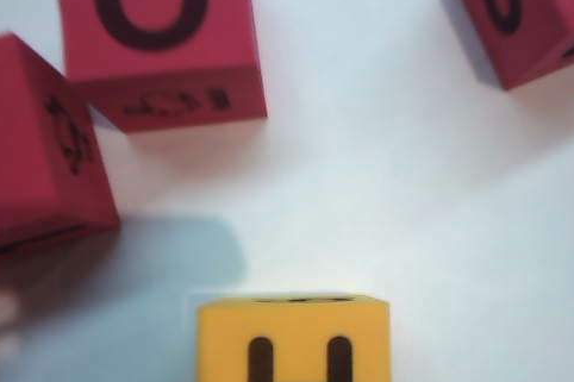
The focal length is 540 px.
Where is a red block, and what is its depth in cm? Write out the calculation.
Pixel: (160, 43)
Endpoints: (65, 46), (252, 27)
Size in pixels = √((252 - 65)² + (46 - 27)²) = 188 px
Physical size ≈ 4.9 cm
Depth = focal length × physical size / size in pixels = 540 × 4.9 / 188 = 14.1 cm
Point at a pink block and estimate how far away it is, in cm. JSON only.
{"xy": [547, 11], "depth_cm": 15.4}
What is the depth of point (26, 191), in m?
0.14
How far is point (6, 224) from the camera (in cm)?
13.6
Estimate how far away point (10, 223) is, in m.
0.14
